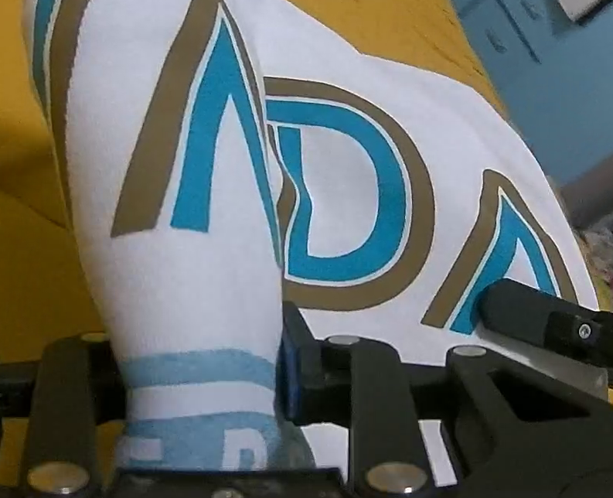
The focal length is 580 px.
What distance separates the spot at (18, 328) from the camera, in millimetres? around 281mm
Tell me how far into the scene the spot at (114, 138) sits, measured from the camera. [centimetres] around 10cm
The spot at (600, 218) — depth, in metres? around 1.81m
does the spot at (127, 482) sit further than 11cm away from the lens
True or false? false
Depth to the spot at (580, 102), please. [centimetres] around 156cm
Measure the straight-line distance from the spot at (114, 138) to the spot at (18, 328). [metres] around 0.22m
